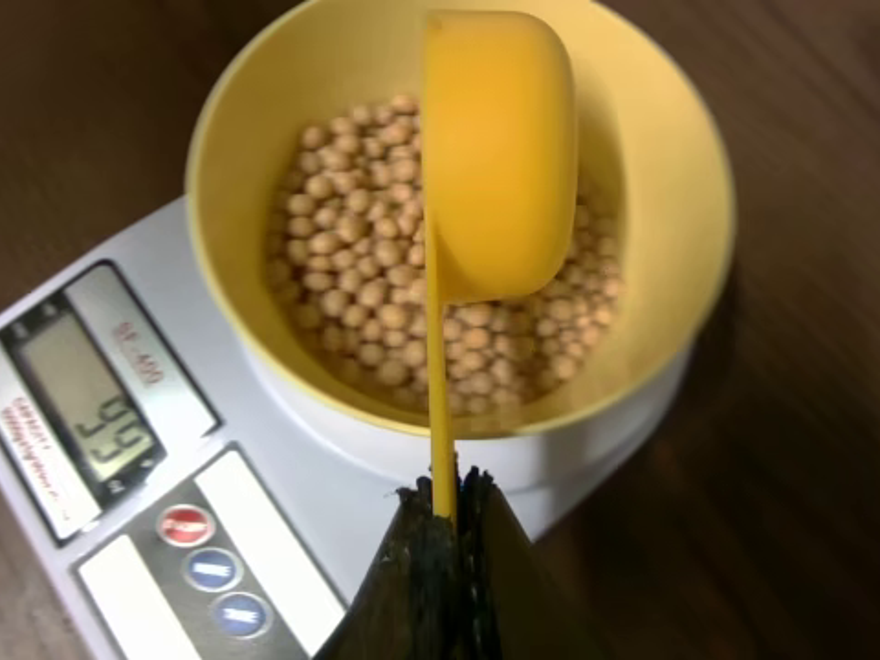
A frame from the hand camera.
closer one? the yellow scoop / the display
the yellow scoop
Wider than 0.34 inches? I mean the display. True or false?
true
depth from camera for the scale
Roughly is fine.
6 inches
